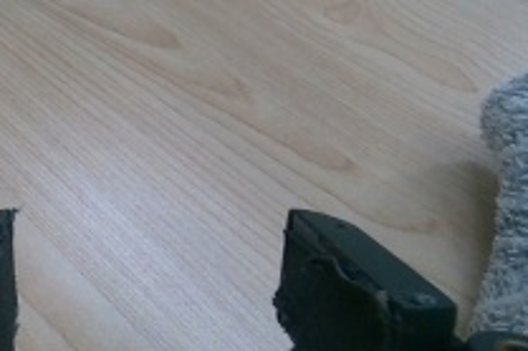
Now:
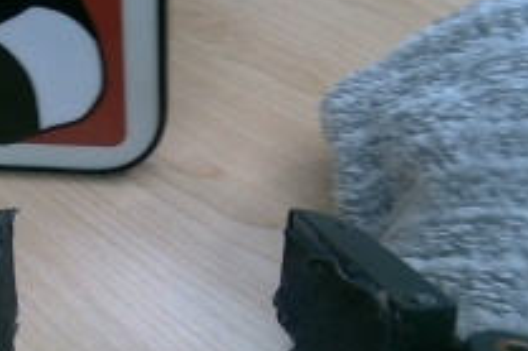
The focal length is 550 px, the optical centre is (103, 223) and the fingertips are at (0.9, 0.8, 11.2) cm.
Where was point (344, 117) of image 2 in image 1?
[527, 118]
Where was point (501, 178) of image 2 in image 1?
out of view
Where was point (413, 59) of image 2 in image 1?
out of view
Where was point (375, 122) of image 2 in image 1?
out of view
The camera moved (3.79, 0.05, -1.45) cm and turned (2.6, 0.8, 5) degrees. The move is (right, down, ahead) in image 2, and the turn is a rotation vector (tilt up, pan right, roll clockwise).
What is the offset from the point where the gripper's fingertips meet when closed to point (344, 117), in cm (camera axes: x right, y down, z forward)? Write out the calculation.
In image 1: (527, 118)
Lens distortion: small
Without the rotation = (527, 118) rotated by (-2.6, -0.8, -5) degrees = (502, 109)
Disparity in x = 502 - 344 = 158 px
Pixels from centre = 502 - 103 = 399 px
Depth = (focal length * move right - pixels from centre * move ahead) / disparity = (550 * 3.79 - 399 * (-1.45)) / 158 = (2084.5 - (-578.55)) / 158 = 2663.05 / 158 = 16.9 cm
Right of the camera = (x - centre x) * depth / focal length = (344 - 103) * 16.9 / 550 = 7.4 cm
Down from the camera = (y - centre y) * depth / focal length = (117 - 223) * 16.9 / 550 = -3.3 cm
From the fingertips = (right, down, depth) - fingertips = (7.4, -3.3, 16.9) - (0.9, 0.8, 11.2) = (6.5, -4.1, 5.7) cm
Between the fingers? no
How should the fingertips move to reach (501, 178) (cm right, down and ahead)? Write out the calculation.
In image 1: out of view, so can't triangulate
Estimated depth: about 12.3 cm
Right of the camera = (x - centre x) * depth / focal length = (501 - 103) * 12.3 / 550 = 8.9 cm
Down from the camera = (y - centre y) * depth / focal length = (178 - 223) * 12.3 / 550 = -1.0 cm
From the fingertips = (right, down, depth) - fingertips = (8.9, -1.0, 12.3) - (0.9, 0.8, 11.2) = (8.0, -1.8, 1.1) cm
Between the fingers? no
